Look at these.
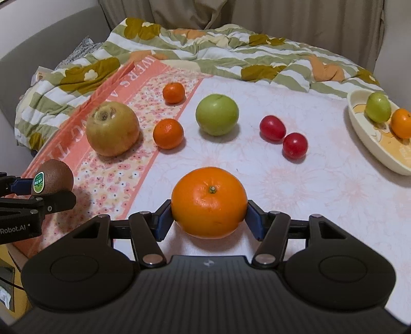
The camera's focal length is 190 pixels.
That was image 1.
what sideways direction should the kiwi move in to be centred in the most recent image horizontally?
right
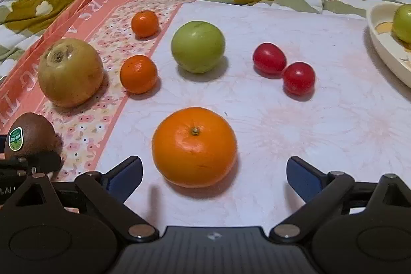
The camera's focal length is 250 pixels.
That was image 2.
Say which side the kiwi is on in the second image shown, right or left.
left
